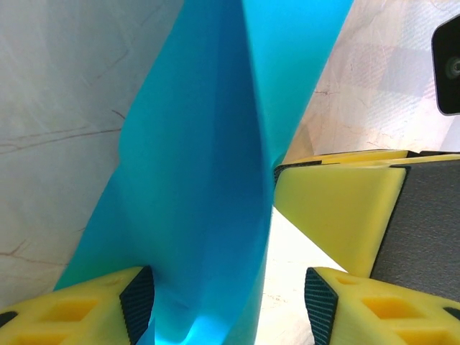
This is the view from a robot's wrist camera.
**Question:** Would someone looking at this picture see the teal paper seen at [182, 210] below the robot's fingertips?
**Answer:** No.

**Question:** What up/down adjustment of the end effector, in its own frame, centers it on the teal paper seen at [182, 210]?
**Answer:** Shift 2.3 cm up.

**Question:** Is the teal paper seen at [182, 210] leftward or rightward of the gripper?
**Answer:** Left, I think.

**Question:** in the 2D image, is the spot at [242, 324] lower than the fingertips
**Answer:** Yes.

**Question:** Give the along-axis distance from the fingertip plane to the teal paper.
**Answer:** 0.7 cm more.

